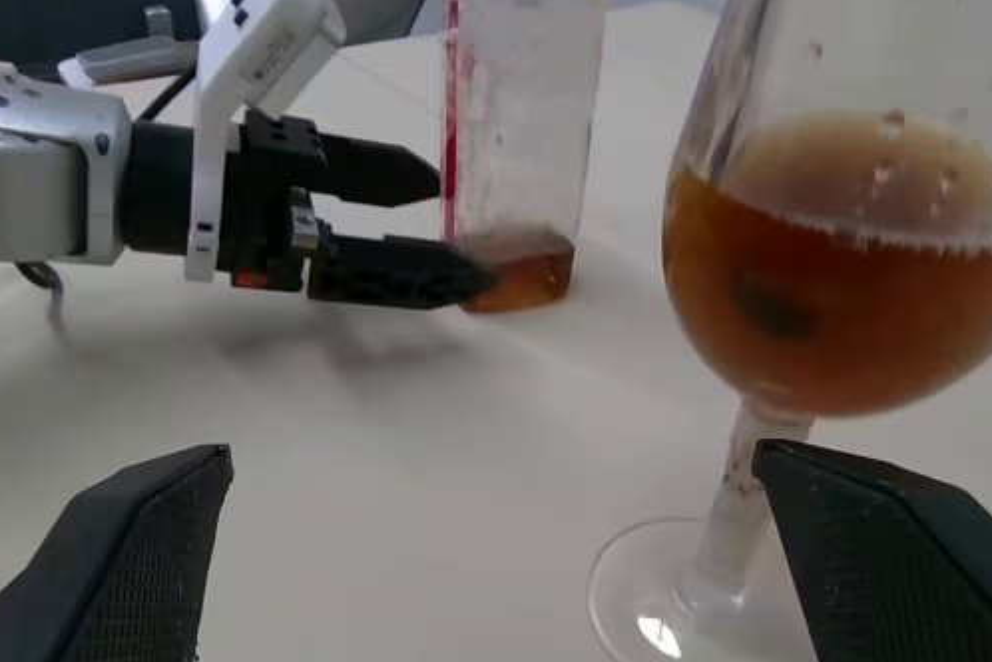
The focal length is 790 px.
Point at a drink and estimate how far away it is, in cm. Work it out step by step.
Location: (530, 260)
Opposite edges: (515, 227), (520, 307)
Apparent size = sqrt((520 - 515)^2 + (307 - 227)^2) = 80 px
Real size ≈ 3.7 cm
Depth = focal length * real size / apparent size = 790 * 3.7 / 80 = 36.5 cm
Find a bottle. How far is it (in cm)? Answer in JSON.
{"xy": [526, 14], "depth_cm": 29.4}
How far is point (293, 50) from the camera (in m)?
0.264
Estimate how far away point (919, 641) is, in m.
0.071
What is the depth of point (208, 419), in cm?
29.8
